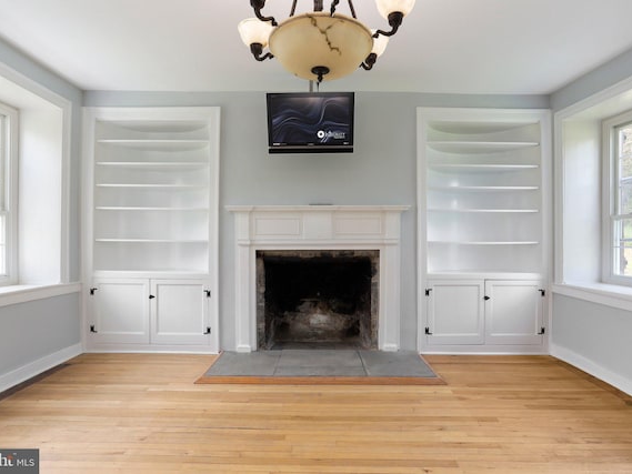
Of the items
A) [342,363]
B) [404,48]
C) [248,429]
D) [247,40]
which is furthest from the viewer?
[342,363]

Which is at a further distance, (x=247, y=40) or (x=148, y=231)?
(x=148, y=231)

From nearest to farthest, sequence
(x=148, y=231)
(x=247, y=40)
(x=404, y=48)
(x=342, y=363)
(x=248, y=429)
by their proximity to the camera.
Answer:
(x=247, y=40)
(x=248, y=429)
(x=404, y=48)
(x=342, y=363)
(x=148, y=231)

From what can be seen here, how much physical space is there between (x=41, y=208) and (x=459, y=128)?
4.09 metres

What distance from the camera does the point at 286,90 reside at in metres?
3.16

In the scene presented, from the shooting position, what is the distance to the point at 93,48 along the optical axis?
2515 mm

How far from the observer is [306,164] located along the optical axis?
3.25 meters

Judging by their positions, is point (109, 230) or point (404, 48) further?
point (109, 230)

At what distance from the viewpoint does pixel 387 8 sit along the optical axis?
1261 mm

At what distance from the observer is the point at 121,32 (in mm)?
2320

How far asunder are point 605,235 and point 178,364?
4.15 metres

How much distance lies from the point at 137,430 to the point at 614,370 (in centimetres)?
349

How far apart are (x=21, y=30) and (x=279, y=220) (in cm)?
228

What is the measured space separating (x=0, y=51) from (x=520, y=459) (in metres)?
4.27

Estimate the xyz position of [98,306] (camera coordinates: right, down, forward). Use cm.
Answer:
(-212, 68, 326)

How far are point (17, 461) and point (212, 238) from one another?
196 centimetres

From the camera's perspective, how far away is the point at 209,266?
10.6ft

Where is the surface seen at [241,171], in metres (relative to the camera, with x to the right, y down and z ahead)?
(-0.73, -0.64, 3.25)

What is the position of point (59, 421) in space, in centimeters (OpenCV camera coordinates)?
(-162, 117, 211)

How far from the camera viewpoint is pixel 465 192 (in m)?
3.57

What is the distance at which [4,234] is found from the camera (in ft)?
9.60

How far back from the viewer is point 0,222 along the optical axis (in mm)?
2898

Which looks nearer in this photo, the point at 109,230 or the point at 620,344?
the point at 620,344
